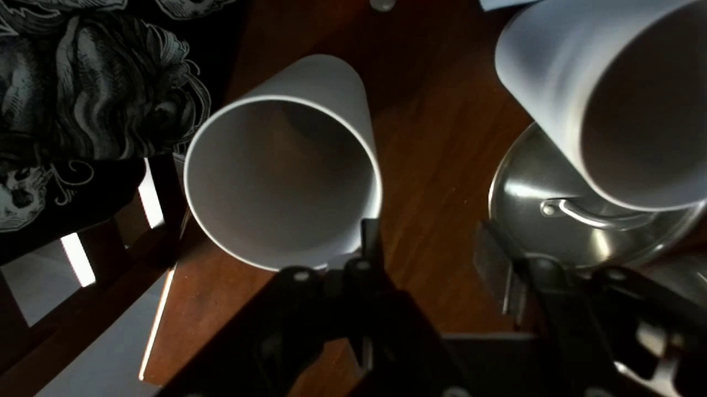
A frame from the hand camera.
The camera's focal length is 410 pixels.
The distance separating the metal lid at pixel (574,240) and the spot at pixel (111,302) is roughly 43 cm.
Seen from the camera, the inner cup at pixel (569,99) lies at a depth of 17 cm.
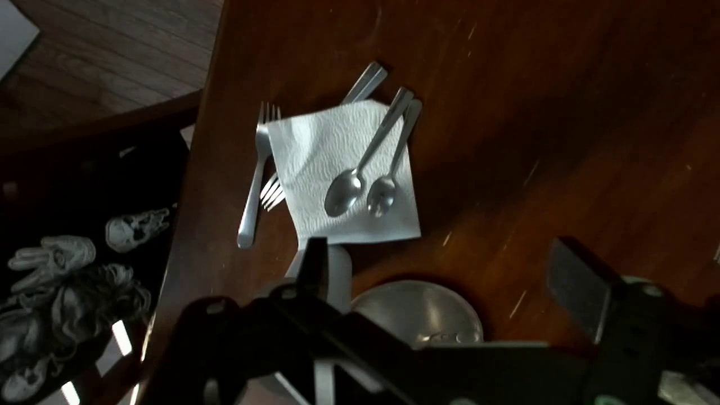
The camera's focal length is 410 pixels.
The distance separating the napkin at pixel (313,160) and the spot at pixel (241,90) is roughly 10 cm.
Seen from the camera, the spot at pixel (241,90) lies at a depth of 43 cm.
